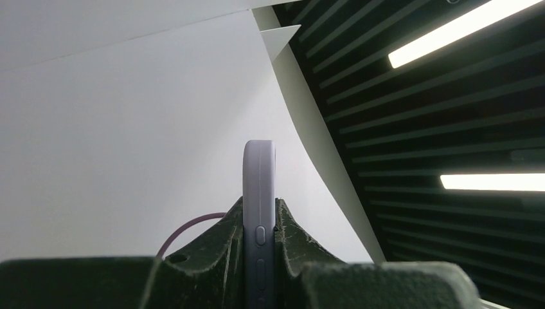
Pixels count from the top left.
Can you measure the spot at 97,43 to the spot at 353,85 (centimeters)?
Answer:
195.6 centimeters
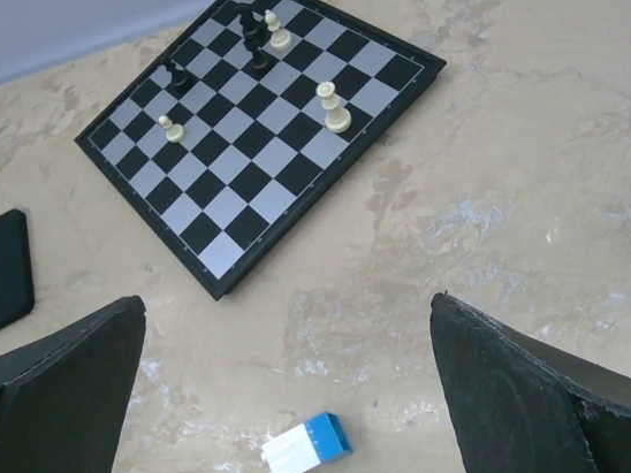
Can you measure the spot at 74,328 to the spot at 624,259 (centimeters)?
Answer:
40.2 centimeters
